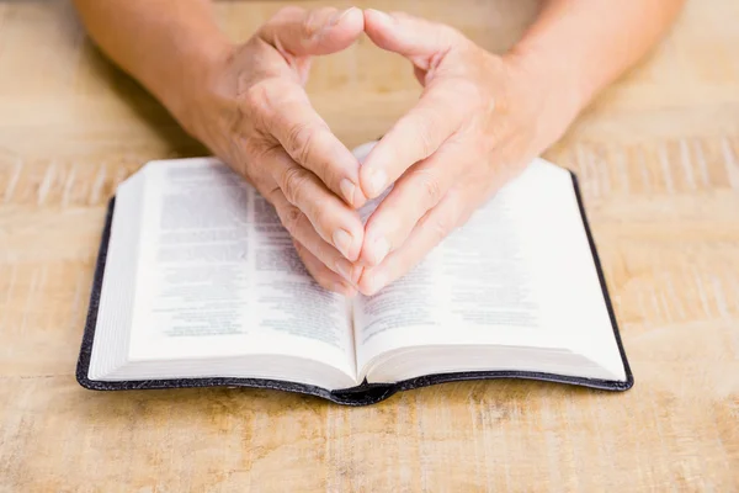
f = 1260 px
Q1. How long would the open book near <329, 343> be if I held it up to a ruler? [cm]
A1. 25.6

Q2. Actual length of the black book cover near <343, 395>, please. [cm]
A2. 26.4

Q3. Give me the depth of the black book cover near <343, 395>. [cm]
A3. 61.6

Q4. Determine the distance from the open book near <329, 343> to the black book cover near <343, 395>. [cm]
A4. 2.7

